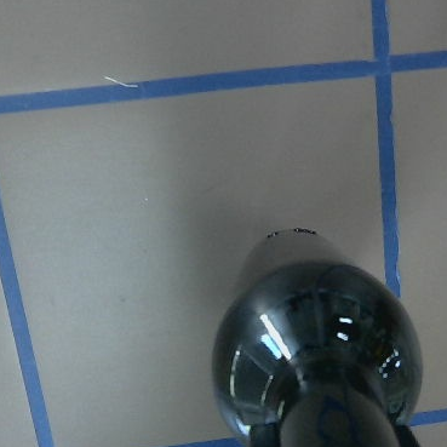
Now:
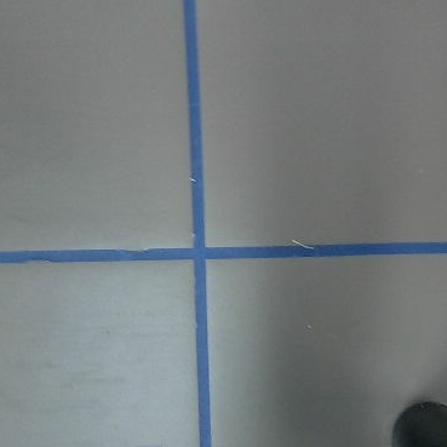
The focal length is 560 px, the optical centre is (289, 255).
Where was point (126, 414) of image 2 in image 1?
out of view
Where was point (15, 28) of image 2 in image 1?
out of view
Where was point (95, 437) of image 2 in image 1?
out of view
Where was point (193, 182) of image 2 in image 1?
out of view
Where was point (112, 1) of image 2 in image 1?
out of view
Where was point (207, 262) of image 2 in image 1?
out of view
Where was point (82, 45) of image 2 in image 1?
out of view
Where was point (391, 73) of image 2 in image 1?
out of view
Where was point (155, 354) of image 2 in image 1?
out of view
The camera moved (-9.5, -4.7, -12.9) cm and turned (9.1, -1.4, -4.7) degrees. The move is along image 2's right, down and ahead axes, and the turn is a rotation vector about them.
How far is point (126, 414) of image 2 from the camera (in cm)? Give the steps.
Match in image 1: out of view, so can't triangulate
Depth: about 47.7 cm
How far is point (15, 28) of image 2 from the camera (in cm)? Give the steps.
Match in image 1: out of view, so can't triangulate
Depth: about 44.7 cm
